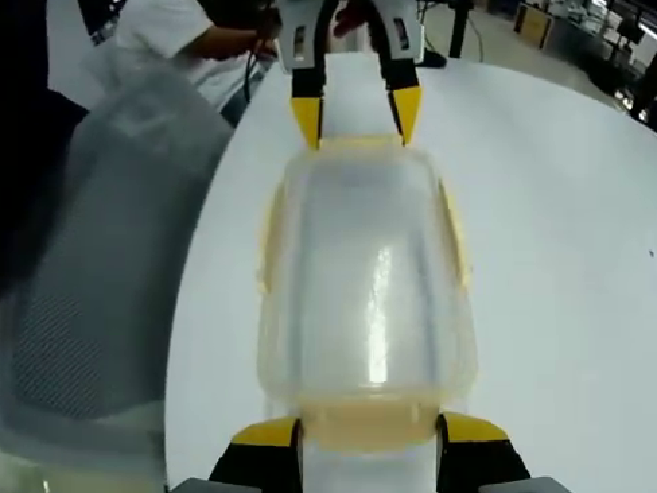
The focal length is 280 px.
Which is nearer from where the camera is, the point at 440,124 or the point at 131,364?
the point at 131,364

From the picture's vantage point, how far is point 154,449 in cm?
16.7

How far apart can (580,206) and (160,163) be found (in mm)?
507

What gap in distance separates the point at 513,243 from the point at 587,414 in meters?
0.184

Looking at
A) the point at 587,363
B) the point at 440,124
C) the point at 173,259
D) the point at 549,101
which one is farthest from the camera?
the point at 549,101

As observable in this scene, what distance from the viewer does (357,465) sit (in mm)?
157

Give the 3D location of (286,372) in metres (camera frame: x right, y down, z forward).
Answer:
(-0.029, 0.081, 0.172)

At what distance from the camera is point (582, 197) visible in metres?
0.258

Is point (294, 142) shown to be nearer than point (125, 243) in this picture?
No

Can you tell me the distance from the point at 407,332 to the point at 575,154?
0.413m

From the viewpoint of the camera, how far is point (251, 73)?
76.2cm

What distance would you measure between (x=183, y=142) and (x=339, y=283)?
27.7cm

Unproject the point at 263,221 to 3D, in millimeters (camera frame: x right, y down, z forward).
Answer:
(-65, -25, 278)

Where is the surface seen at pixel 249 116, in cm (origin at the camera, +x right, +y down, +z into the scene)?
(-12.4, -19.9, 39.4)

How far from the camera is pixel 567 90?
0.441 meters

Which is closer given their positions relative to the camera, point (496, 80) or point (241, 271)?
point (241, 271)

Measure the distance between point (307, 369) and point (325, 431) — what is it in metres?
0.061

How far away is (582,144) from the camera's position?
0.319 m

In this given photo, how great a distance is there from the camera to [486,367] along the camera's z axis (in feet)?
0.593

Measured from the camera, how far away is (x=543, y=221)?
24.4 centimetres

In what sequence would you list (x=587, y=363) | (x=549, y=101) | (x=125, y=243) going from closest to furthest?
(x=587, y=363) → (x=125, y=243) → (x=549, y=101)

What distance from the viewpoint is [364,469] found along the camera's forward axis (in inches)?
6.09

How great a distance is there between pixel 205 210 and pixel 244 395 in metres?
0.199
